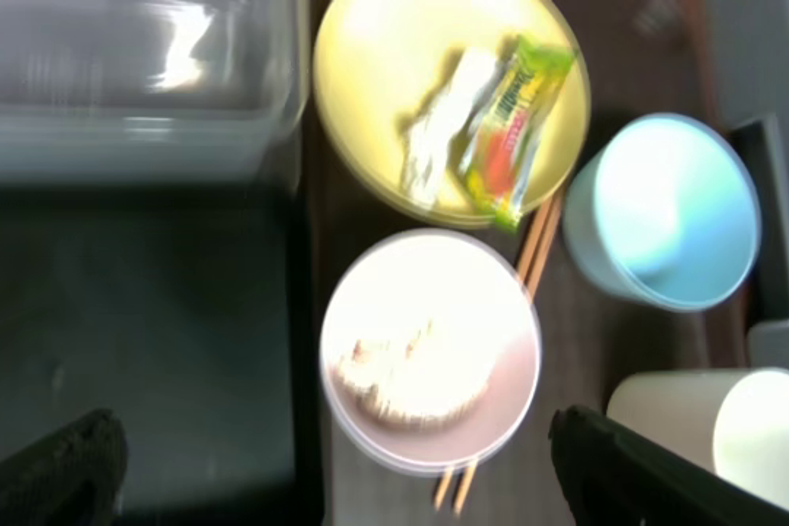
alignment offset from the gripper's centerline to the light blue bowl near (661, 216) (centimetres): 23.2 right, 4.5 down
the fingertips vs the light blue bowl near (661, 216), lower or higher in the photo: lower
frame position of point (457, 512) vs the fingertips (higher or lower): lower
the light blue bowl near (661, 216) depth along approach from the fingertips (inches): 9.7
